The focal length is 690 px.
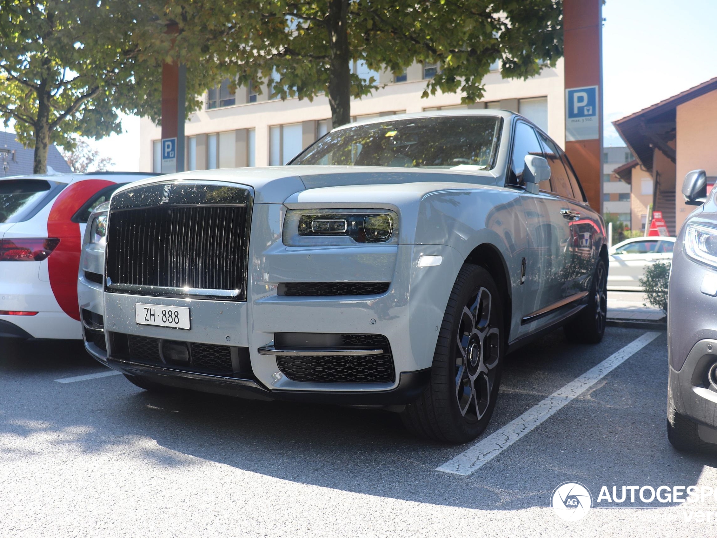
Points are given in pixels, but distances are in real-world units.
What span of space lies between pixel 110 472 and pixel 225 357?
70 centimetres

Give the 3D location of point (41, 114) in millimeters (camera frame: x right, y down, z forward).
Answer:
(-8005, -3886, 17141)

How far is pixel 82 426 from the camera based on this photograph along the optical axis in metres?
3.69

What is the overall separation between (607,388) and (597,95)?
4904mm

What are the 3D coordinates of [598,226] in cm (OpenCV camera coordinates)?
(226, -40, 651)

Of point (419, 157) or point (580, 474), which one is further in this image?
point (419, 157)

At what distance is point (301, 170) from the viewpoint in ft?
11.4

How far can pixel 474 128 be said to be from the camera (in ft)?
15.0

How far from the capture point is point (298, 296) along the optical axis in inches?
117

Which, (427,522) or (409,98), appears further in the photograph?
(409,98)

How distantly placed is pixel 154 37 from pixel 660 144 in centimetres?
1818

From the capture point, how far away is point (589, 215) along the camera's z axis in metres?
6.08

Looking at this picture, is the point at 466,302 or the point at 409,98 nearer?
the point at 466,302

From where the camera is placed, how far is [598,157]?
27.8ft

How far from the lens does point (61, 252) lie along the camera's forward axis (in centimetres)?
499

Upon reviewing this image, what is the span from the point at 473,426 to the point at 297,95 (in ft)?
35.7

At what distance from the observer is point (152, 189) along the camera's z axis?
134 inches

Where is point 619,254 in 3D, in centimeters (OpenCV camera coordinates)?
(575, -31, 1521)

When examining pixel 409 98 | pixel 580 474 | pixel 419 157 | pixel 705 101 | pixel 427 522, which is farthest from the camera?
pixel 409 98

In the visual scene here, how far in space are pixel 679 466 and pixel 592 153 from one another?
5.99 m

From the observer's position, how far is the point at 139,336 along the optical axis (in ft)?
11.1

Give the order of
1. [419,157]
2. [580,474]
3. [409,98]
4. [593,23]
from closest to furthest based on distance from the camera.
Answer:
[580,474], [419,157], [593,23], [409,98]

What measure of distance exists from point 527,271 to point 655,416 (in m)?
1.11
